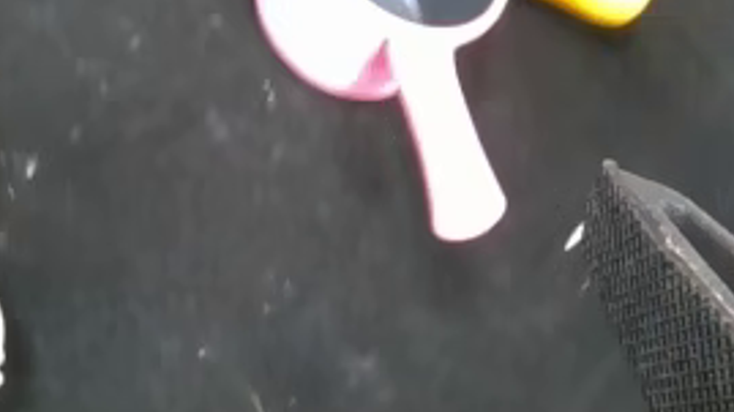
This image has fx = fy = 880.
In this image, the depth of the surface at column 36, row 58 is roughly 30 centimeters.
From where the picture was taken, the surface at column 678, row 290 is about 11 centimeters away.
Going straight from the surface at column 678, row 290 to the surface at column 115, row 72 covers 25 centimeters.
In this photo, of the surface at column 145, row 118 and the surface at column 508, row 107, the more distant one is the surface at column 508, row 107.
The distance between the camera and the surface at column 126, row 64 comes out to 32 centimeters.
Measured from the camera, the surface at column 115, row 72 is 31 centimeters away.
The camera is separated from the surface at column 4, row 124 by 28 centimeters.
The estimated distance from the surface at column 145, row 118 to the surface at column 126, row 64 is 2 centimeters.
